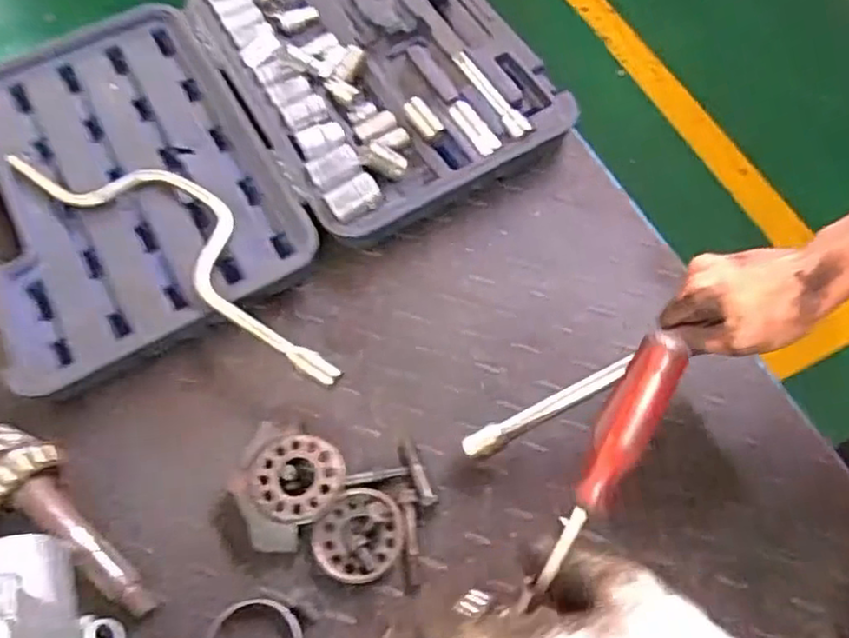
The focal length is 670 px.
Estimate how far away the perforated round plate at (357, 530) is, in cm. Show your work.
Opposite edges: (357, 487), (357, 585)
Physical size ≈ 7.4 cm
Size in the image = 585 - 487 = 98 px
Distance = focal length × physical size / size in the image = 670 × 7.4 / 98 = 50.6 cm
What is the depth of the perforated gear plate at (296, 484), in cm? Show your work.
Opposite edges: (244, 477), (346, 477)
Physical size ≈ 7.9 cm
Size in the image = 346 - 244 = 102 px
Distance = focal length × physical size / size in the image = 670 × 7.9 / 102 = 51.9 cm
